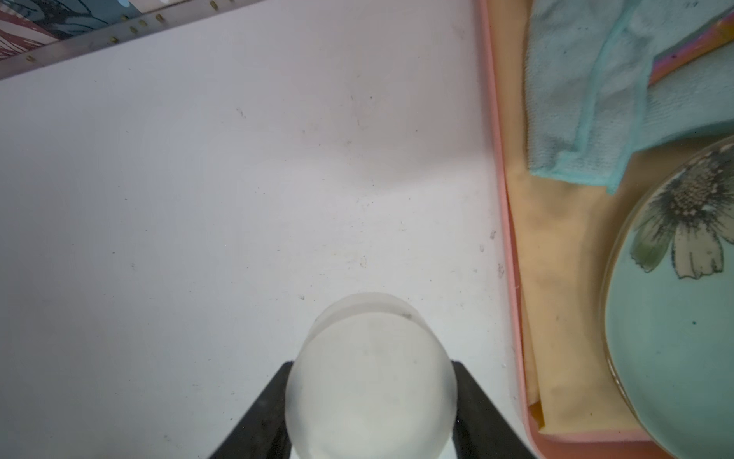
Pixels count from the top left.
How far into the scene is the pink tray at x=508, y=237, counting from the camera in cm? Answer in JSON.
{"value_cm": 18.1}
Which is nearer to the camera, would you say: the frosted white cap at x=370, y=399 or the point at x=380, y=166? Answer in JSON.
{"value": "frosted white cap at x=370, y=399"}
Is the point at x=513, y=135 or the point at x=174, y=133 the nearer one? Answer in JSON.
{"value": "point at x=513, y=135"}
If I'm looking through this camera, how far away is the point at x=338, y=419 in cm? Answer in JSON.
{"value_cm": 7.6}
